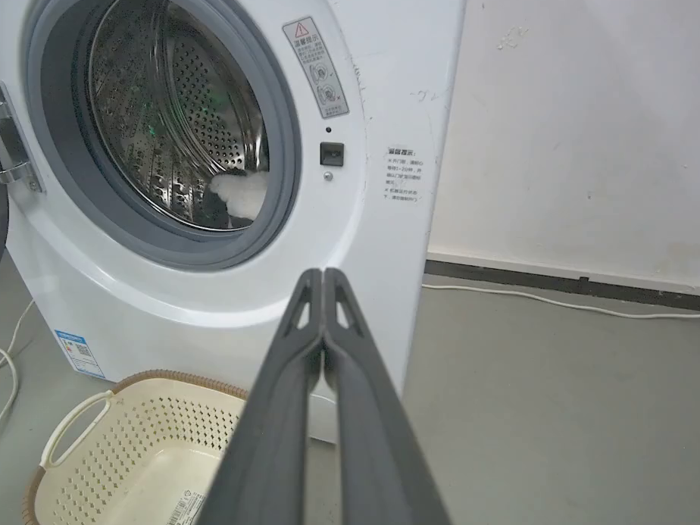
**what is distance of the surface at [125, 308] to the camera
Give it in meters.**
roughly 0.516 m

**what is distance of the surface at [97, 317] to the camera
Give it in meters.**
roughly 0.546 m

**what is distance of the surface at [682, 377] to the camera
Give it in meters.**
roughly 0.745 m

